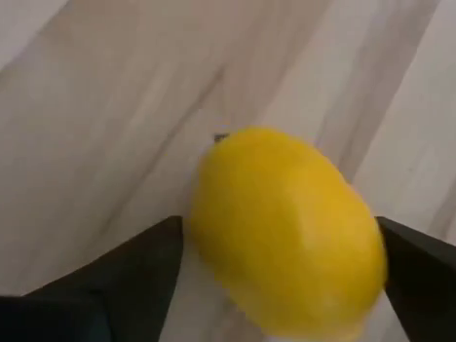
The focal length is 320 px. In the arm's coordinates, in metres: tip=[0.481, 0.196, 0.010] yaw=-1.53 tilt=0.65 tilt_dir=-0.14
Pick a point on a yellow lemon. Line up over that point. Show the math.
Yellow lemon: at (285, 234)
Spot straight below the gripper: (277, 231)
Gap right in the picture ≈ -0.005 m (measured parallel to the ground, though from here the point appears right of the landing spot)
Gap up in the picture ≈ -0.004 m
Picture right, in the arm's axes = (cos(yaw), sin(yaw)) = (cos(-1.53), sin(-1.53)) = (0.041, -0.999)
Picture up, in the arm's axes = (-sin(yaw), cos(yaw)) = (0.999, 0.041)
Move = gap right * picture right + gap up * picture up = -0.005 * (0.041, -0.999) + (-0.004) * (0.999, 0.041) = (-0.004, 0.005) m
Goal = tip + move = (0.481, 0.196) + (-0.004, 0.005) = (0.477, 0.201) m
Distance to move = sqrt((-0.004)^2 + 0.005^2) = 0.006 m
Lined up already (within 0.02 m)? 0.006 < 0.02, so yes
